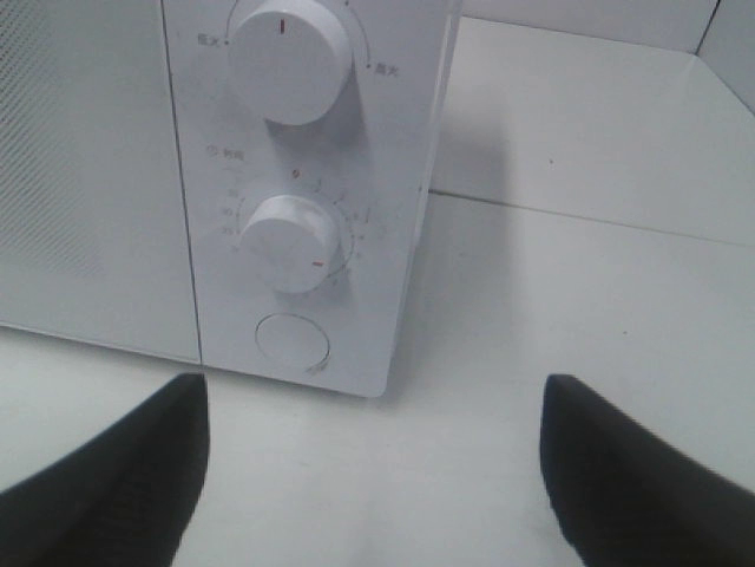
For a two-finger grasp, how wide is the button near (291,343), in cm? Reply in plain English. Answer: A grasp on the button near (291,343) requires a jaw opening of about 3.4cm.
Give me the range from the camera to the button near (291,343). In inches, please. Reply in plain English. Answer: Looking through the camera, the button near (291,343) is about 10.8in away.
